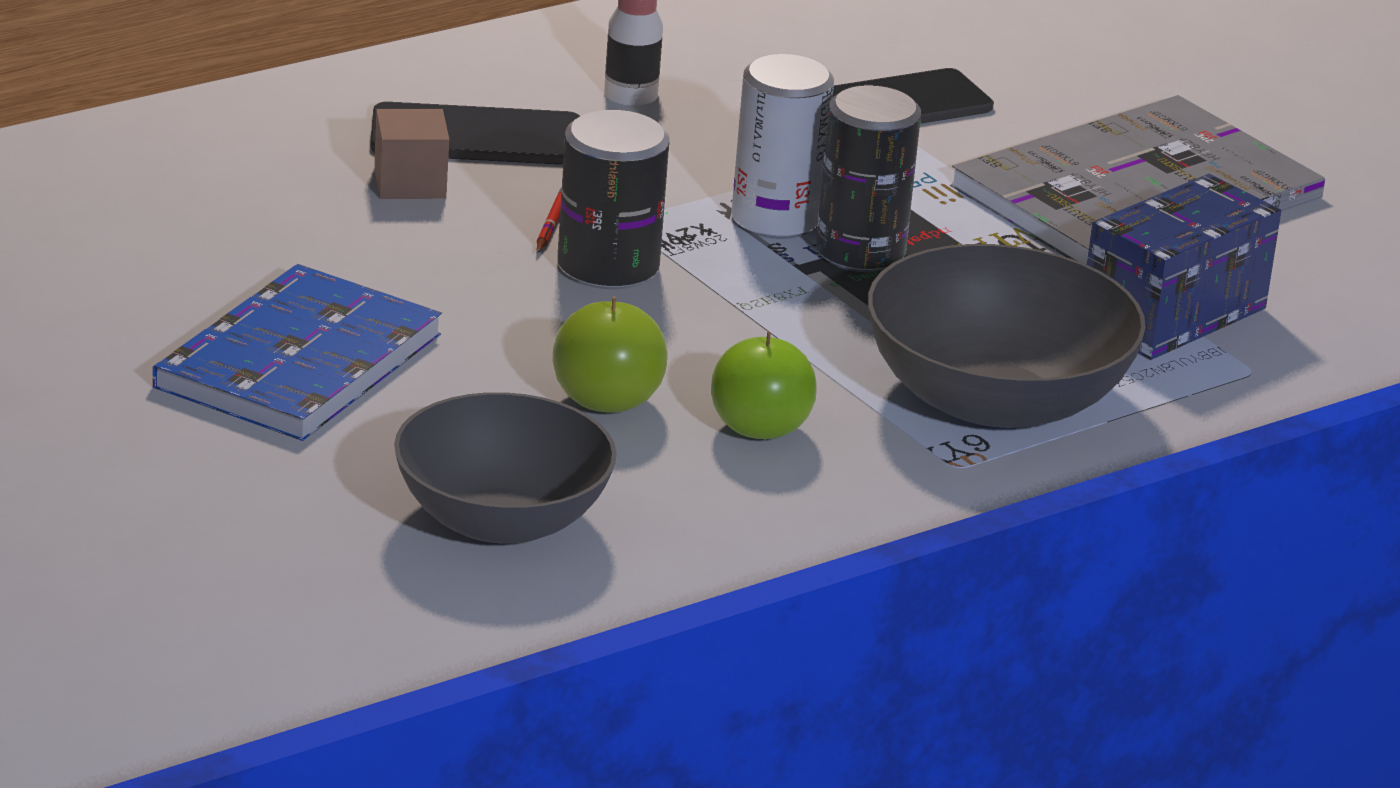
Input: The book at (297, 351) and the point at (476, 431): distance?
Output: 0.17 m
Input: How far does the pen at (549, 223) lie from the point of view of this shot?
Output: 3.13 m
Input: Compute the depth of the bowl at (1004, 332) in camera coordinates.
Output: 3.03 m
Input: I'm wondering how far the bowl at (1004, 332) is from the pen at (549, 223).
Output: 0.35 m
Input: What's the range from the camera to the book at (297, 351)?
Output: 2.93 m
Input: the depth at the can at (868, 178)?
Output: 3.07 m
Input: Can you tell how far the point at (189, 399) is from the camera?
Output: 2.89 m
